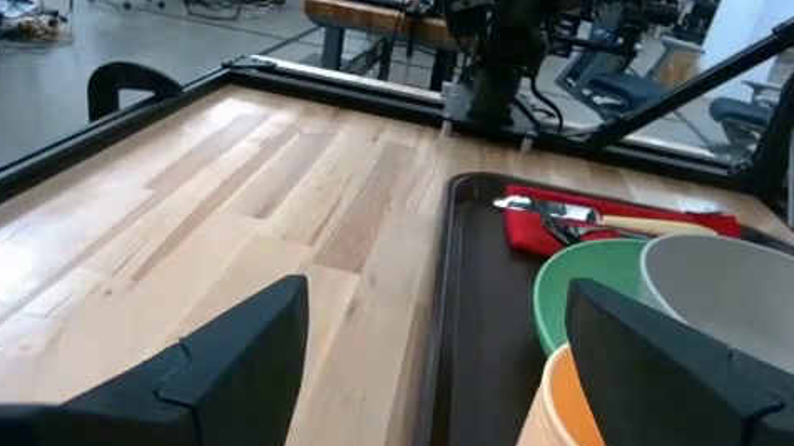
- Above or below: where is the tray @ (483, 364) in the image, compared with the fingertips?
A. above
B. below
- B
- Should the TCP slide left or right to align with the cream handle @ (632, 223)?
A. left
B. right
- B
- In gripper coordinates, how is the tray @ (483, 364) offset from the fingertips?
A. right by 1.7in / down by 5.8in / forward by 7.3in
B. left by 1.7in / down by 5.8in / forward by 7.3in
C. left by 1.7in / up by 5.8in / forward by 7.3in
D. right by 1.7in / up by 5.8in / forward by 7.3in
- A
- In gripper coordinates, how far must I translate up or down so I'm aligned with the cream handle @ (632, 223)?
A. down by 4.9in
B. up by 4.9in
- A
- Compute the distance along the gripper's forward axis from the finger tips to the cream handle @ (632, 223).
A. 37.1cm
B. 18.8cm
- A
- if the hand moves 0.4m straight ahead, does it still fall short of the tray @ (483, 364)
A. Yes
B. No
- B
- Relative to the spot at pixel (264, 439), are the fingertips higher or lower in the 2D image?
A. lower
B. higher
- B
